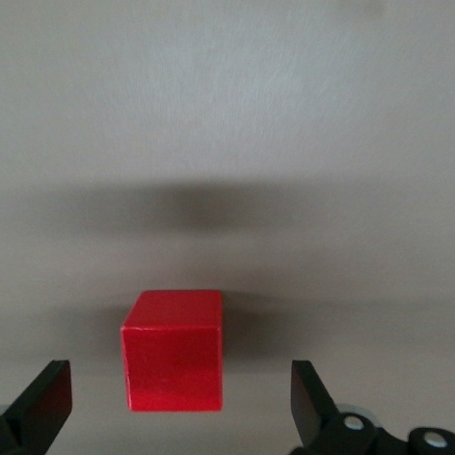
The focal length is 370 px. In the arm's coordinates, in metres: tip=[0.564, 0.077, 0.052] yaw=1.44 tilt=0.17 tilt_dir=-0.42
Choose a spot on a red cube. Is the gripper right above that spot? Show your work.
Red cube: at (172, 351)
Going straight down, the gripper lands at: (184, 355)
Offset right in the image ≈ -0.006 m
Offset up in the image ≈ 0.002 m
Image right, in the arm's axes = (cos(yaw), sin(yaw)) = (cos(1.44), sin(1.44)) = (0.130, 0.991)
Image up, in the arm's axes = (-sin(yaw), cos(yaw)) = (-0.991, 0.130)
Move = offset right × image right + offset up × image up = -0.006 × (0.130, 0.991) + 0.002 × (-0.991, 0.130) = (-0.003, -0.006) m
New position = tip + move = (0.564, 0.077) + (-0.003, -0.006) = (0.561, 0.071) m
Length of the move = √((-0.003)² + (-0.006)²) = 0.007 m
Lined up (within 0.02 m)? 0.007 < 0.02, so yes
